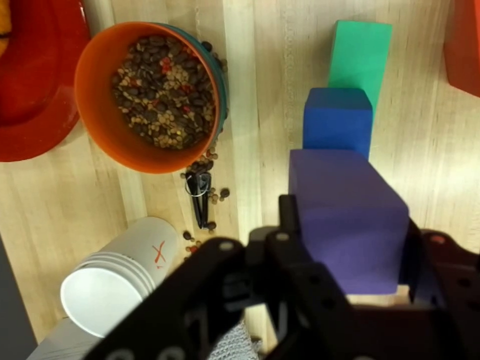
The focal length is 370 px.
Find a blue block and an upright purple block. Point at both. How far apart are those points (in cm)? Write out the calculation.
Blue block: pixel (337, 120), depth ≈ 19.4 cm
Upright purple block: pixel (352, 235), depth ≈ 13.1 cm
Difference in the image plane ≈ 5.2 cm
Depth difference = 19.4 - 13.1 = 6.3 cm
Straight-line distance = sqrt(difference in the image plane^2 + depth difference^2) = sqrt(5.2^2 + 6.3^2) = 8.2 cm
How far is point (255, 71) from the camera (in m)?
0.338
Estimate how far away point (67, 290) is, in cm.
32.7
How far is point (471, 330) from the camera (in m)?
0.077
